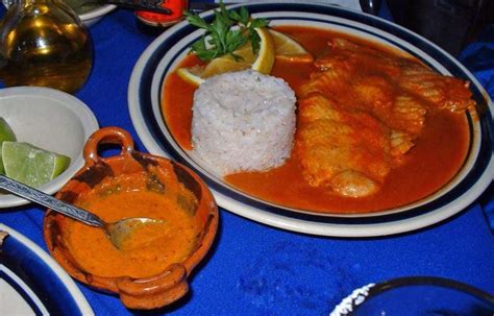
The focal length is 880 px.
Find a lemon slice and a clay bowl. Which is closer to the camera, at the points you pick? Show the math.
Lemon slice: at (232, 64), depth ≈ 70.8 cm
Clay bowl: at (129, 167), depth ≈ 57.2 cm
Comparison: 57.2 < 70.8
Closer: clay bowl
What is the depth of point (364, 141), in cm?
64.9
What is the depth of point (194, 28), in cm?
73.5
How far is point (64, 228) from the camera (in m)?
0.539
